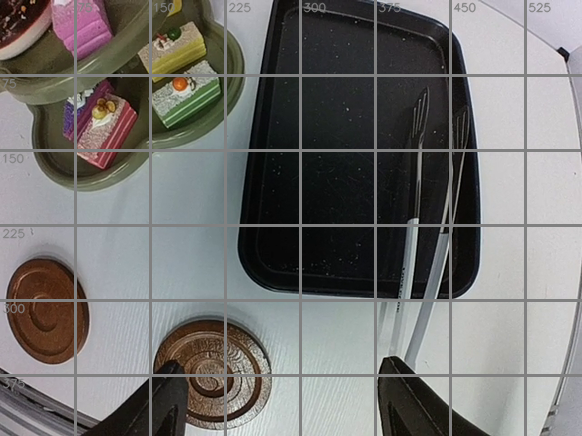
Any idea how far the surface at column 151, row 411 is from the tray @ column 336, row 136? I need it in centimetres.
28.5
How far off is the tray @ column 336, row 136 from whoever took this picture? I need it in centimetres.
30.4
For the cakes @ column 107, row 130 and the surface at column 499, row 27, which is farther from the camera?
surface at column 499, row 27
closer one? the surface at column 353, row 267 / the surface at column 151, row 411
surface at column 151, row 411
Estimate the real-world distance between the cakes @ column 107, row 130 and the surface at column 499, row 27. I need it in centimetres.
58.4
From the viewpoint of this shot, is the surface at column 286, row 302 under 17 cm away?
No.
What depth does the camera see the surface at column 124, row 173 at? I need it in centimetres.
27.1
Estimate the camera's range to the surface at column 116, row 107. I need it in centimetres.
24.9
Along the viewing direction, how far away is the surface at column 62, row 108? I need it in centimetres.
27.5
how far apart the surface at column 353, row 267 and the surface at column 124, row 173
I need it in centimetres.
23.6
